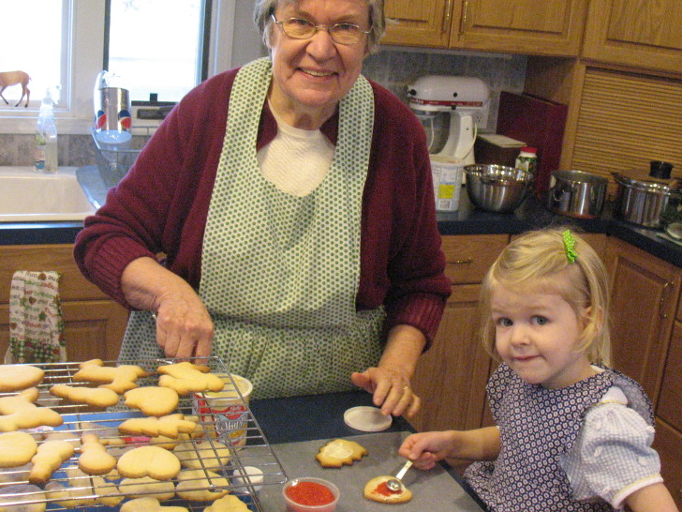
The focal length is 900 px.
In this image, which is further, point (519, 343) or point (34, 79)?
point (34, 79)

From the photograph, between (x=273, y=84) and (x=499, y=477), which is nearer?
(x=499, y=477)

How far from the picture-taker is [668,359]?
9.23 ft

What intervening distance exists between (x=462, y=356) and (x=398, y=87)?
3.43 feet

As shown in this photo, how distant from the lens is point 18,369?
120 cm

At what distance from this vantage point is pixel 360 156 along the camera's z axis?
1633 millimetres

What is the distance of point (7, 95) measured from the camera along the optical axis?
2994 millimetres

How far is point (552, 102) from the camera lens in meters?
3.32

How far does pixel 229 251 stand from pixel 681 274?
1712 mm

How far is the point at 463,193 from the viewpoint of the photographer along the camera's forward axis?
3.26m

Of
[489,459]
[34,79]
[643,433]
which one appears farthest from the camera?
[34,79]

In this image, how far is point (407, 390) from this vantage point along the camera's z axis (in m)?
1.50

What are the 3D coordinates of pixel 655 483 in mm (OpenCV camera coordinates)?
(412, 298, 1173)

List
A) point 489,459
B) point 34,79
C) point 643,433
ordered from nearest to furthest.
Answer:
point 643,433, point 489,459, point 34,79

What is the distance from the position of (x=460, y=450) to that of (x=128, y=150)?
1.78m

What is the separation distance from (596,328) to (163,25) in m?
2.27

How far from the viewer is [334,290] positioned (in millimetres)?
1591

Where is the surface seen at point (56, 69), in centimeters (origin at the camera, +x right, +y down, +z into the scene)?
(-95, -62, 304)

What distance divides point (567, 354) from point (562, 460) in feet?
0.51

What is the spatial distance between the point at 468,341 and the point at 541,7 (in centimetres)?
118

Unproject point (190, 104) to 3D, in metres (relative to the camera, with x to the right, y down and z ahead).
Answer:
(-0.27, -0.27, 1.61)

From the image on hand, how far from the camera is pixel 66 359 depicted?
234 centimetres

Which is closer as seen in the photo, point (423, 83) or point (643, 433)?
point (643, 433)
